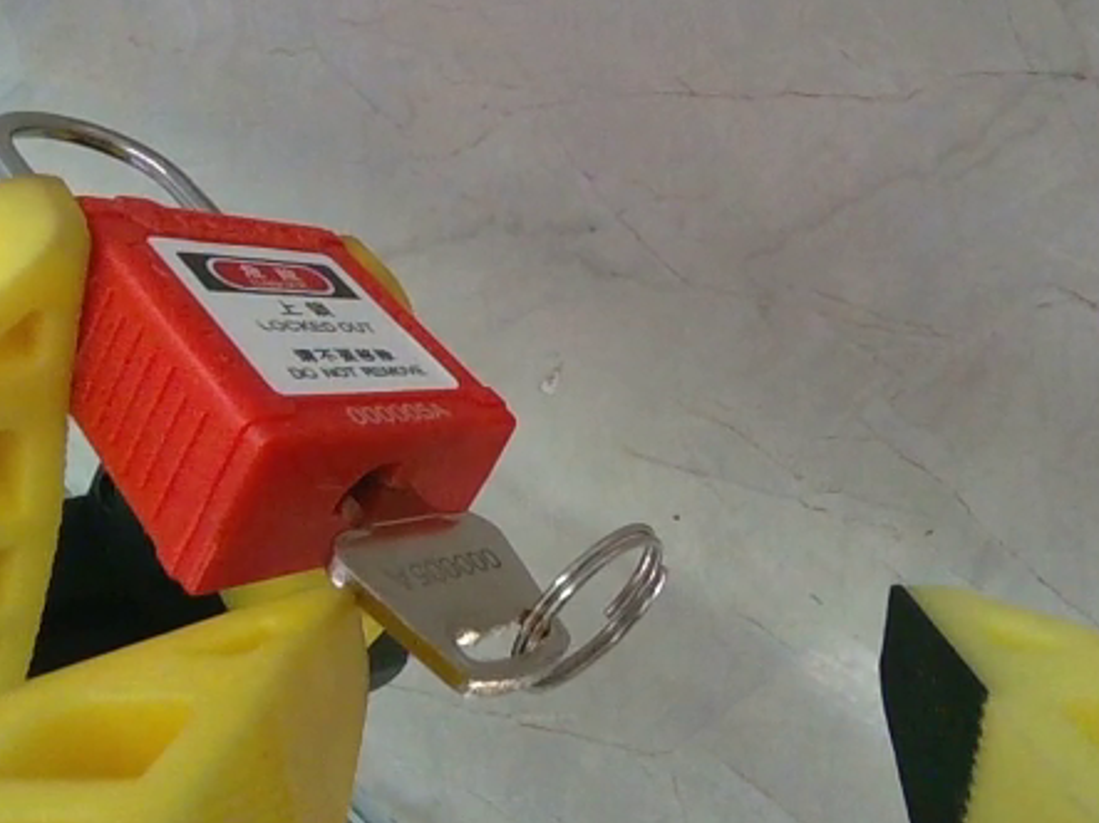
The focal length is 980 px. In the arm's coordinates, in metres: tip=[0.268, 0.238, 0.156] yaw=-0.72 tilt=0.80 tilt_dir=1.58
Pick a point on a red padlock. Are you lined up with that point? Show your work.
Red padlock: at (276, 402)
Where the gripper would land if lowered vertically: (1002, 484)
Gap right in the picture ≈ -0.027 m
Gap up in the picture ≈ 0.023 m
Picture right, in the arm's axes = (cos(yaw), sin(yaw)) = (cos(-0.72), sin(-0.72)) = (0.752, -0.659)
Picture up, in the arm's axes = (-sin(yaw), cos(yaw)) = (0.659, 0.752)
Move = gap right × picture right + gap up × picture up = -0.027 × (0.752, -0.659) + 0.023 × (0.659, 0.752) = (-0.005, 0.035) m
Goal = tip + move = (0.268, 0.238) + (-0.005, 0.035) = (0.263, 0.273) m
Distance to move = √((-0.005)² + 0.035²) = 0.035 m
Lined up (within 0.02 m)? 0.035 ≥ 0.02, so no
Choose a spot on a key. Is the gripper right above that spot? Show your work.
Key: at (435, 578)
Where the gripper would land if lowered vertically: (1002, 484)
Gap right in the picture ≈ -0.021 m
Gap up in the picture ≈ 0.004 m
Picture right, in the arm's axes = (cos(yaw), sin(yaw)) = (cos(-0.72), sin(-0.72)) = (0.752, -0.659)
Picture up, in the arm's axes = (-sin(yaw), cos(yaw)) = (0.659, 0.752)
Move = gap right × picture right + gap up × picture up = -0.021 × (0.752, -0.659) + 0.004 × (0.659, 0.752) = (-0.013, 0.017) m
Goal = tip + move = (0.268, 0.238) + (-0.013, 0.017) = (0.255, 0.255) m
Distance to move = √((-0.013)² + 0.017²) = 0.021 m
Lined up (within 0.02 m)? 0.021 ≥ 0.02, so no
